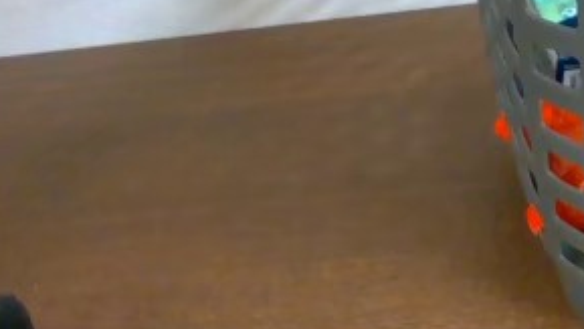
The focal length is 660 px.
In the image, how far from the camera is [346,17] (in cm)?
62.4

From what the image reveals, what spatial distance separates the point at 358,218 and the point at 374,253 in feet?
0.10

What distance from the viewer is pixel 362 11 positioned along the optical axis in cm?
61.8

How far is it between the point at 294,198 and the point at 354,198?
38 mm

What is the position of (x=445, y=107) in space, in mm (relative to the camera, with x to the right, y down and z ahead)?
(109, -40, 457)

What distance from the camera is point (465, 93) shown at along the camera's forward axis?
46.6cm

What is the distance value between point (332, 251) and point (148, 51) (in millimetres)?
355

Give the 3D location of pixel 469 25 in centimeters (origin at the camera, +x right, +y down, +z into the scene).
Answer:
(15.6, -12.2, 55.5)

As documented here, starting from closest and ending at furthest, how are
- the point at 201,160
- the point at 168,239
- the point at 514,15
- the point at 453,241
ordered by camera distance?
the point at 514,15 < the point at 453,241 < the point at 168,239 < the point at 201,160

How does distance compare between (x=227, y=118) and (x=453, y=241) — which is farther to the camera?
(x=227, y=118)

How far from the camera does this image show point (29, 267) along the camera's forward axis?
413 millimetres

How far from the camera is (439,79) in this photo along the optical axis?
0.49 metres

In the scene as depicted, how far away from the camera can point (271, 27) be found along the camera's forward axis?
0.64 meters

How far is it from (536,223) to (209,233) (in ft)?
0.65

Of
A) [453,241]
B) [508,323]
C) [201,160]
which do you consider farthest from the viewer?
[201,160]

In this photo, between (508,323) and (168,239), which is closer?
(508,323)

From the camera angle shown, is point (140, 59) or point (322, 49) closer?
point (322, 49)

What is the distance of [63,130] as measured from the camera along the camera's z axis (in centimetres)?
54.9

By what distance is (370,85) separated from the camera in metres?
0.51

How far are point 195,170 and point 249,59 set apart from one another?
163 millimetres

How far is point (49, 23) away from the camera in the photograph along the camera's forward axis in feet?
2.23

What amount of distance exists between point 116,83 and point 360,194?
0.962 feet

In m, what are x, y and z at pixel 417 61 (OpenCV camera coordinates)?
(0.102, -0.084, 0.522)
